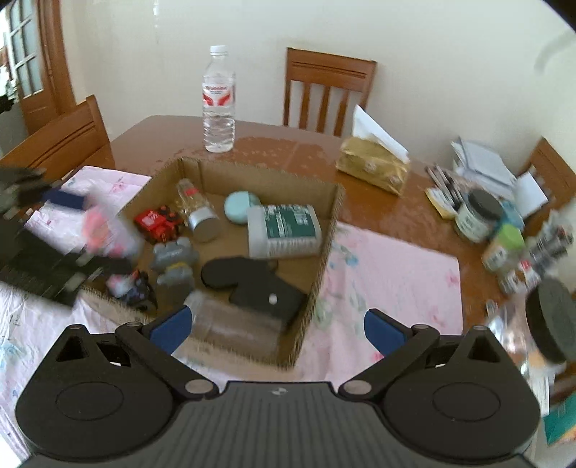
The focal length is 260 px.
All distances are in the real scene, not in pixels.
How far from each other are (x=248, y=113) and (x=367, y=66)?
25.16 inches

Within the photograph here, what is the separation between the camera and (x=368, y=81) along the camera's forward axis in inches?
36.39

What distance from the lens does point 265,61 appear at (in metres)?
1.020

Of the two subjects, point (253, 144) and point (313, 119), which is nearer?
point (253, 144)

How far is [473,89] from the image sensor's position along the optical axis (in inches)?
31.41

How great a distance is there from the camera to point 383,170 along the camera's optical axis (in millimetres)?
433

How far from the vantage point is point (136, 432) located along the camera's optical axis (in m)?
0.037

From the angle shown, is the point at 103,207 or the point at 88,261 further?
the point at 103,207

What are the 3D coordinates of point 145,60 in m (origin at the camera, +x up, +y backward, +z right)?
(1.060, -1.106, -0.757)

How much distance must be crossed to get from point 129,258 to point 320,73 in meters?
1.123

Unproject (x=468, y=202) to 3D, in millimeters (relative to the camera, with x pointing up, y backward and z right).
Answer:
(75, -360, 316)

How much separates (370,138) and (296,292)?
1.060ft

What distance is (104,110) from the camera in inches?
56.09

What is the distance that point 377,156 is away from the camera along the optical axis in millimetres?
435

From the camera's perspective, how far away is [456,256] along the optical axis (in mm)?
363

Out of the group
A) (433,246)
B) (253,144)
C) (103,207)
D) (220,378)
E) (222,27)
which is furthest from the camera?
(222,27)

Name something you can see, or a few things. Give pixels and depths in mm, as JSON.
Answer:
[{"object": "black timer", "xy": [268, 293], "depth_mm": 268}, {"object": "green-labelled white bottle", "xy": [284, 230], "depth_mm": 297}]

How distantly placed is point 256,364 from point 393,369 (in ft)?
0.451
